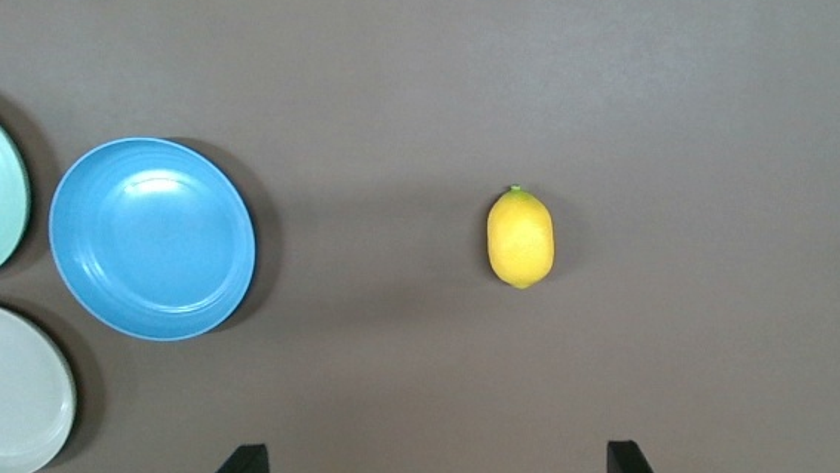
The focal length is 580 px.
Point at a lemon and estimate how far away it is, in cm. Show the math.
Location: (519, 220)
Endpoints: (520, 187), (520, 288)
Apparent span = 288 - 187 = 101 px
True span: about 9.2 cm
Depth = focal length * true span / apparent span = 580 * 9.2 / 101 = 52.8 cm
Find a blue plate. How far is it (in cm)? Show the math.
Location: (150, 223)
Endpoints: (51, 239), (254, 239)
Apparent span = 254 - 51 = 203 px
True span: about 20.0 cm
Depth = focal length * true span / apparent span = 580 * 20.0 / 203 = 57.1 cm
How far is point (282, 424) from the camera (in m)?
0.61
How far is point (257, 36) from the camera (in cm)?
52.8
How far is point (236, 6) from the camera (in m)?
0.52
